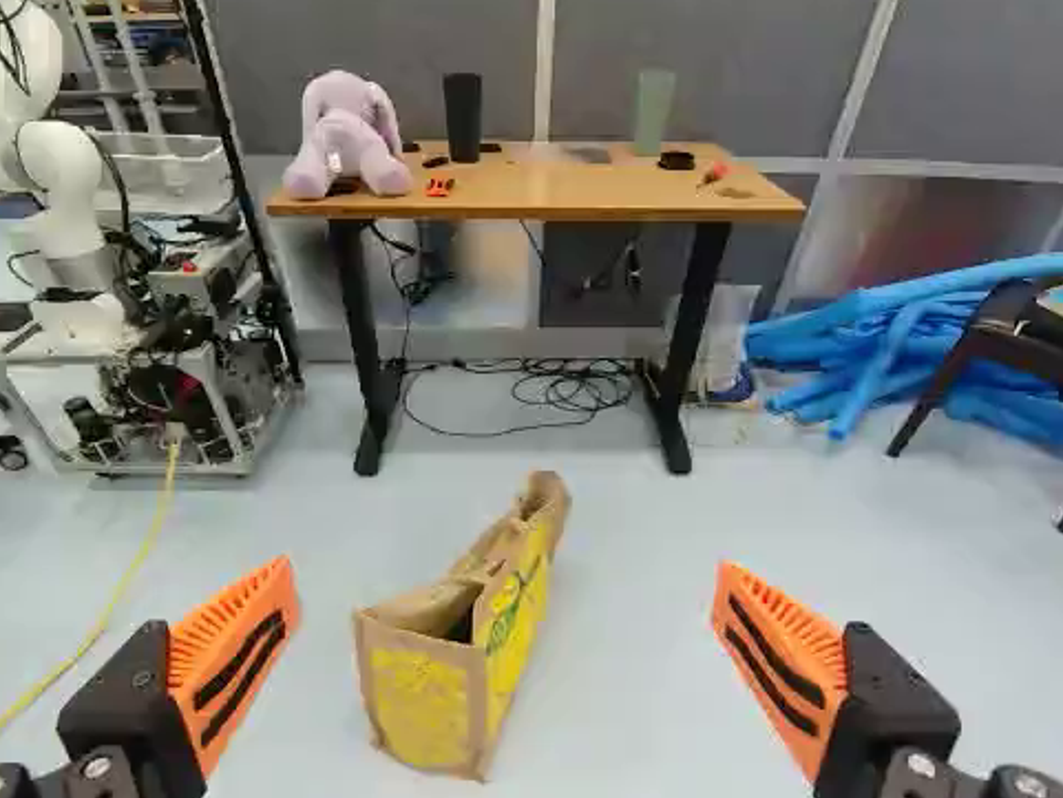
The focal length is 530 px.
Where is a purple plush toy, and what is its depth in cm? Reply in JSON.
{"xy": [345, 133], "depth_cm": 98.2}
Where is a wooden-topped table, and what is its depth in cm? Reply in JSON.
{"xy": [551, 191], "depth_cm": 108.5}
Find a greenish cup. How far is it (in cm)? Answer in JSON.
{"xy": [653, 111], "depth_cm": 130.8}
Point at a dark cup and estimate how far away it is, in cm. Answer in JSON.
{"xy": [462, 116], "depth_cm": 117.1}
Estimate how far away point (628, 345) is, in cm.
188.6
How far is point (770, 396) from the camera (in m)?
1.753
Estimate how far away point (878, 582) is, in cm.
120.3
